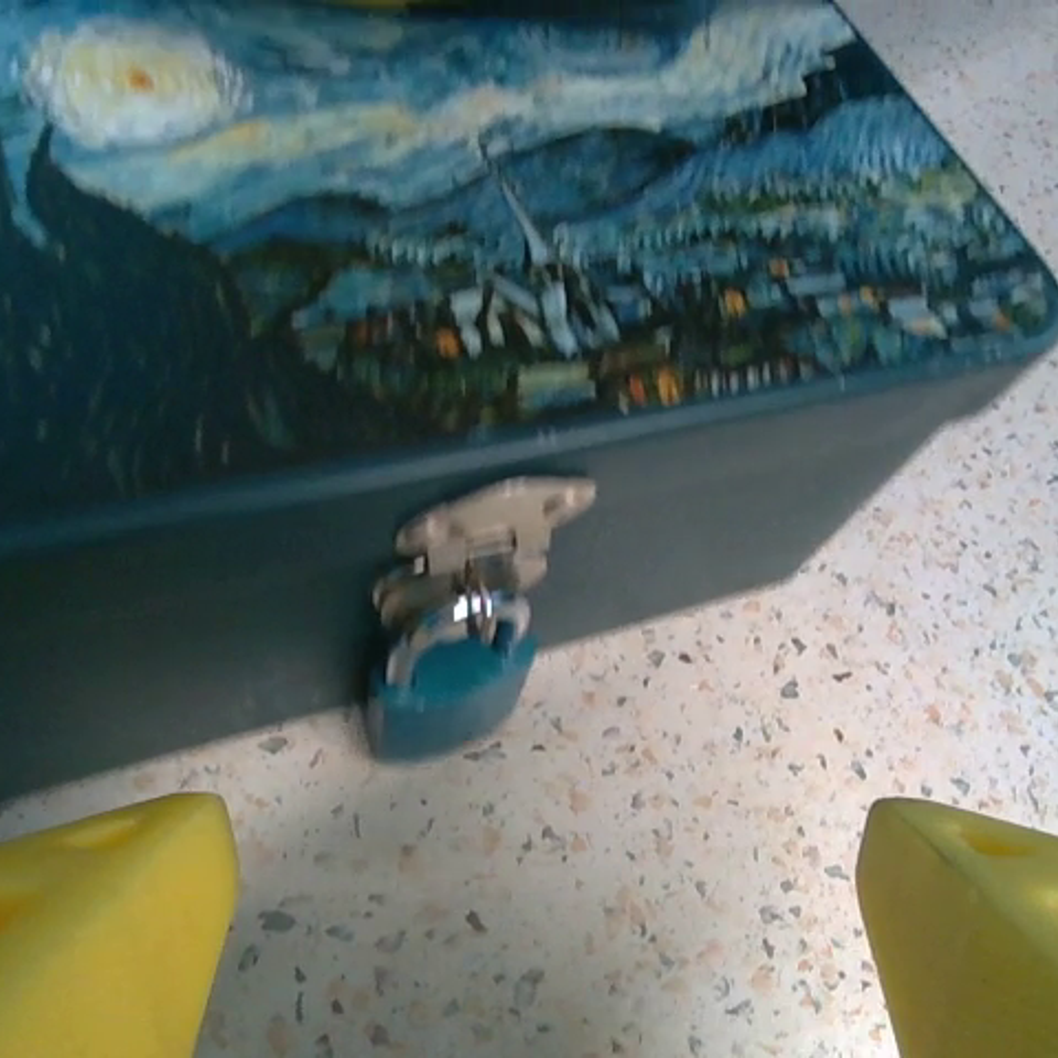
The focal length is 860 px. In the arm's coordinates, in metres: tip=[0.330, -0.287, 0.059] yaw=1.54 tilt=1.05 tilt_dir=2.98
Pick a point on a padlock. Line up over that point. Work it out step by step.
Padlock: pixel (452, 677)
Going straight down, the gripper lands at: (478, 907)
Error right in the picture ~ -0.010 m
Error up in the picture ~ 0.025 m
Picture right, in the arm's axes = (cos(yaw), sin(yaw)) = (cos(1.54), sin(1.54)) = (0.031, 1.000)
Picture up, in the arm's axes = (-sin(yaw), cos(yaw)) = (-1.000, 0.031)
Move = error right * picture right + error up * picture up = -0.010 * (0.031, 1.000) + 0.025 * (-1.000, 0.031) = (-0.025, -0.009) m
Goal = tip + move = (0.330, -0.287) + (-0.025, -0.009) = (0.305, -0.296) m
Length of the move = sqrt((-0.025)**2 + (-0.009)**2) = 0.027 m
Lined up to begin with (within 0.02 m)? 0.027 >= 0.02, so no
